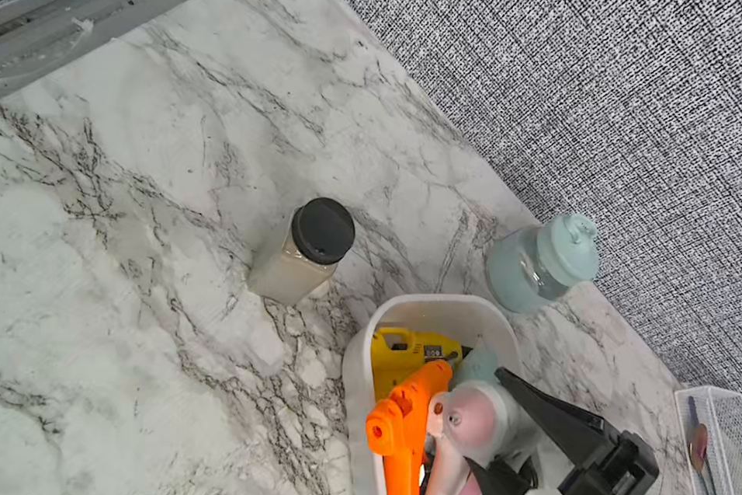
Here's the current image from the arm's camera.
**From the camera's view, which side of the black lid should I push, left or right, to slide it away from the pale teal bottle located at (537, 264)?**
right

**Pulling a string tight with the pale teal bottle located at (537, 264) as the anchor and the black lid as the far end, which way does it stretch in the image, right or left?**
left

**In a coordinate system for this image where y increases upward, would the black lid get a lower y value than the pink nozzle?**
no

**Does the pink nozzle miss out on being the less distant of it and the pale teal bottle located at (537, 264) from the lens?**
no

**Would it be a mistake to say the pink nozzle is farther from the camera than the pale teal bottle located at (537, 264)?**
yes

